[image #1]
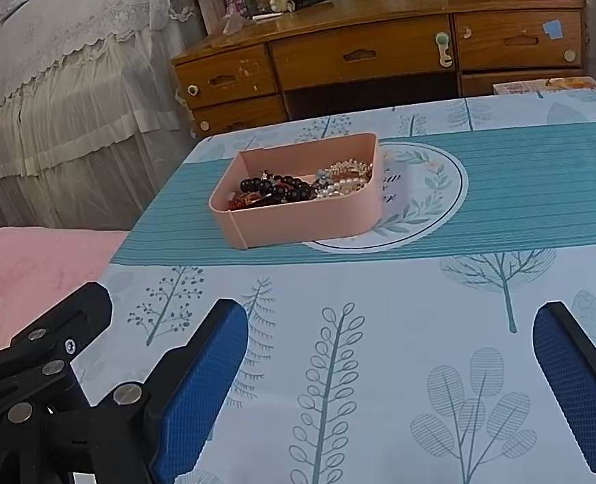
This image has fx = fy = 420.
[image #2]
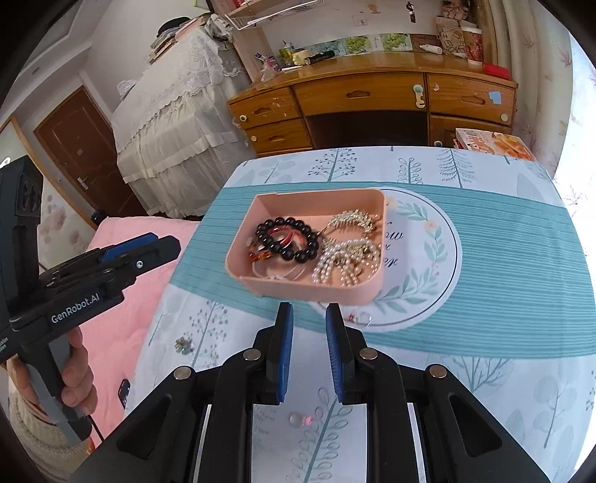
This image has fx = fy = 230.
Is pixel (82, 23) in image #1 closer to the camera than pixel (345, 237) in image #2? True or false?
false
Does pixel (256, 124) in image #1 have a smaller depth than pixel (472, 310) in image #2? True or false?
false
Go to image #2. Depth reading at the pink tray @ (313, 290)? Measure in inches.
10.3 inches
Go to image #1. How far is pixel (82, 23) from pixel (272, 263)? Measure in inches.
66.3 inches
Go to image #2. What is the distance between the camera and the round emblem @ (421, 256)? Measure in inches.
11.0 inches
